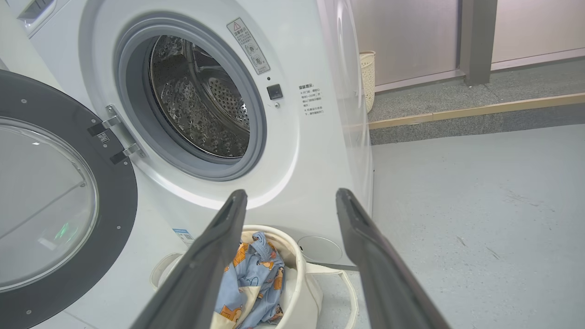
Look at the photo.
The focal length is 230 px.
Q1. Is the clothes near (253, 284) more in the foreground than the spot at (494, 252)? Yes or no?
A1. yes

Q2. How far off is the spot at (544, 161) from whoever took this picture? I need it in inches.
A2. It's about 27.5 inches away.

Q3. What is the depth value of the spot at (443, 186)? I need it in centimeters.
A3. About 74.7 centimeters.

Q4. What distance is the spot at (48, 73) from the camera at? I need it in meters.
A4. I'd estimate 0.467 meters.

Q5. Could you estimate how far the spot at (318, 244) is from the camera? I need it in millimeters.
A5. About 550 millimeters from the camera.

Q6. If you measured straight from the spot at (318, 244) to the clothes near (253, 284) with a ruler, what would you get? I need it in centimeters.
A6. The distance is about 19.5 centimeters.

